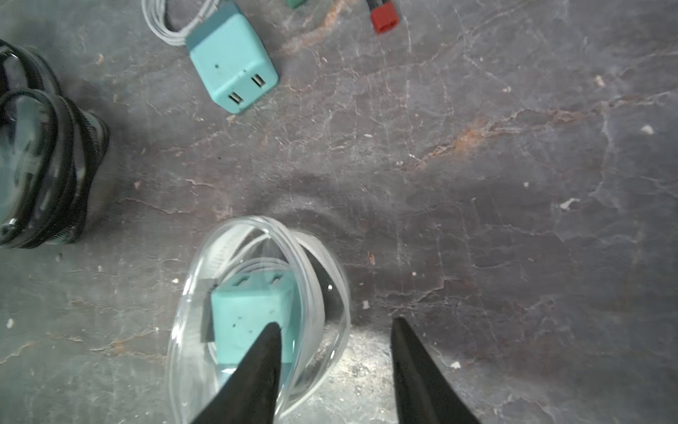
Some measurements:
- How far is it from the fingertips to the teal plug adapter at column 227, row 52?
(A) 15.5 cm (B) 9.8 cm
- (A) 15.5 cm
